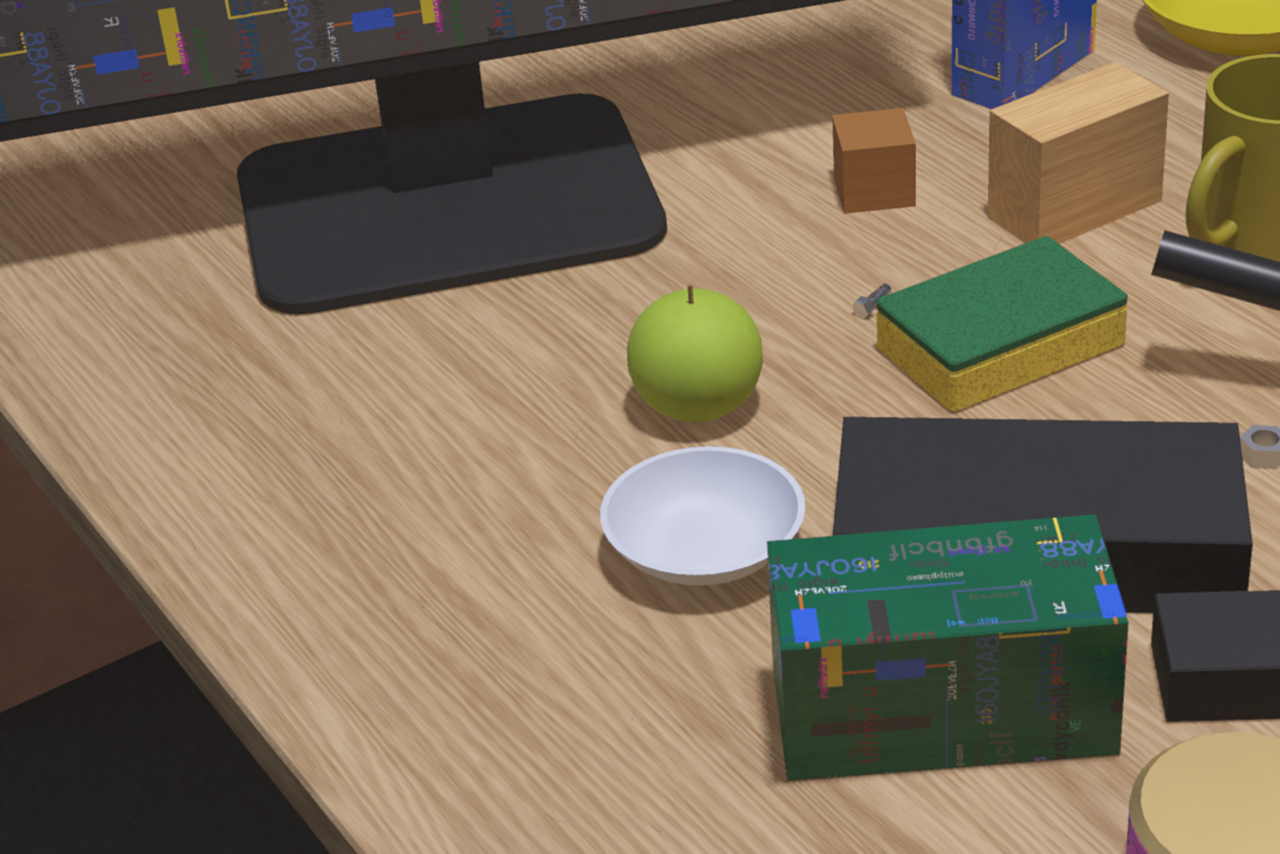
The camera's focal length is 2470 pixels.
Estimate how far from the lens the sponge at x=1001, y=322 is.
A. 0.30 metres
B. 0.59 metres
C. 2.34 metres
D. 1.18 metres
D
Estimate depth: the bolt at x=869, y=302.
A. 1.24 metres
B. 0.80 metres
A
I'd like to know how much farther point x=448, y=211 is than the bowl at x=701, y=514 from where the camera is.
A. 0.22 metres
B. 0.30 metres
A
The sponge at x=1001, y=322 from the bolt at x=869, y=302, distance?
A. 0.08 metres
B. 0.05 metres
A
